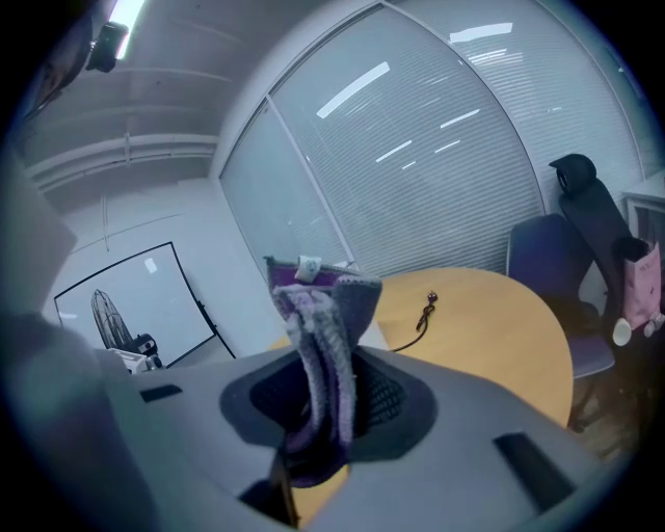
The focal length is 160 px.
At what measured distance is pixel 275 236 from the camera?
128.5 centimetres

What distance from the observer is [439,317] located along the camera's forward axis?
386mm

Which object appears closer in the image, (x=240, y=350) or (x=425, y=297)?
(x=425, y=297)

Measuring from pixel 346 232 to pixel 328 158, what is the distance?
0.46 m

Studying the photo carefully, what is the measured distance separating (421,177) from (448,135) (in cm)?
24.0

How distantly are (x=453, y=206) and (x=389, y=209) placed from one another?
1.039 ft

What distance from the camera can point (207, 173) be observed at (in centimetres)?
154.1

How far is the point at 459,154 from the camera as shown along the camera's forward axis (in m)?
0.50

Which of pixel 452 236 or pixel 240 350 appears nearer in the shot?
pixel 452 236

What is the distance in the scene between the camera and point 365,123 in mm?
648

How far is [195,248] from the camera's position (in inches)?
52.09

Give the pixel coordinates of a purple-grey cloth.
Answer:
(317, 344)

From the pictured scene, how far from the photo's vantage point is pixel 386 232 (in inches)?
32.38

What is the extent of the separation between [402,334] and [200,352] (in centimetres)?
164.9

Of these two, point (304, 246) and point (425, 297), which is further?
point (304, 246)

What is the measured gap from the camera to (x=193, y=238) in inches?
52.20

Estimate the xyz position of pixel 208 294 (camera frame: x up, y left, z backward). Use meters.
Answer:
(-0.297, 1.249, -1.308)

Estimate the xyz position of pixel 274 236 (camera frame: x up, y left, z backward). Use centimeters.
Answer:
(24.5, 50.7, -129.3)
